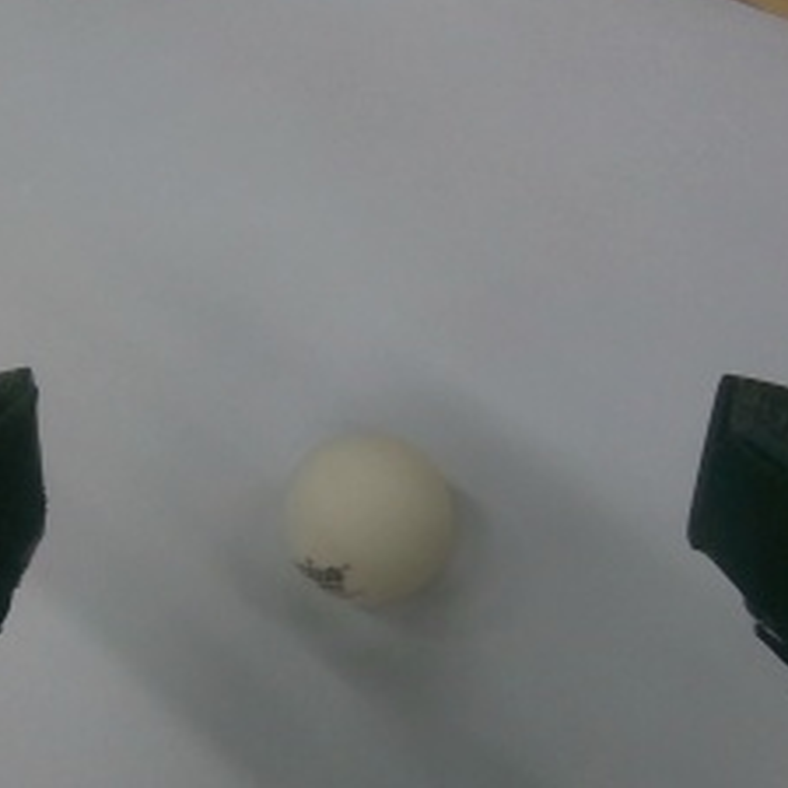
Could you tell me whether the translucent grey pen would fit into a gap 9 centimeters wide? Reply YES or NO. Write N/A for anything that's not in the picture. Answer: N/A
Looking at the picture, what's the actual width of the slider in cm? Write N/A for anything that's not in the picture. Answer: N/A
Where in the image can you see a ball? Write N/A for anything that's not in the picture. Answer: <365, 520>
